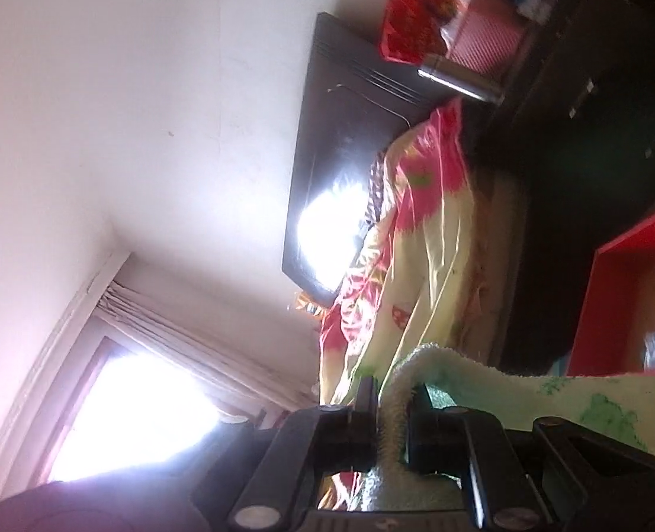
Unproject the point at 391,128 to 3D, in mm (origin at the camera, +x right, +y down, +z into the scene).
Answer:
(187, -421, 1291)

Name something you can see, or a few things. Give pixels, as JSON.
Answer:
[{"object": "green towel", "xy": [590, 407]}]

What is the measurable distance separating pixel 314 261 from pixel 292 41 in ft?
3.768

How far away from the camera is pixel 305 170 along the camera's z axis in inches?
67.28

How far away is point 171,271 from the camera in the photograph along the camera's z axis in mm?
3424

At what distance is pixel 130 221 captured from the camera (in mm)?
3091

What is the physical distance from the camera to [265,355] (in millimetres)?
3191

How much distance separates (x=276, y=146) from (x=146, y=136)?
0.844m

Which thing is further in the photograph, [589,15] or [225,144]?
[225,144]

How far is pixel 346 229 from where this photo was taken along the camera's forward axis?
1.834 metres

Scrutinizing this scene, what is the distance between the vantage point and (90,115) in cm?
216.1

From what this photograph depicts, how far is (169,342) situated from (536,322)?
9.782 ft

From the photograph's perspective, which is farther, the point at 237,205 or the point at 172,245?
the point at 172,245

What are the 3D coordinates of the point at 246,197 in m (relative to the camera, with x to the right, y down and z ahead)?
(-0.415, -0.345, 2.193)

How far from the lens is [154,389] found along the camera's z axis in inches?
126.86

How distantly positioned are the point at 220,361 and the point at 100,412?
120.0 cm

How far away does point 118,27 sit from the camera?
61.60 inches

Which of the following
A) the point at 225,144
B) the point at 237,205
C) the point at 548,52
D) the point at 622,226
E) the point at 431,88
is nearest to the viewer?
the point at 548,52
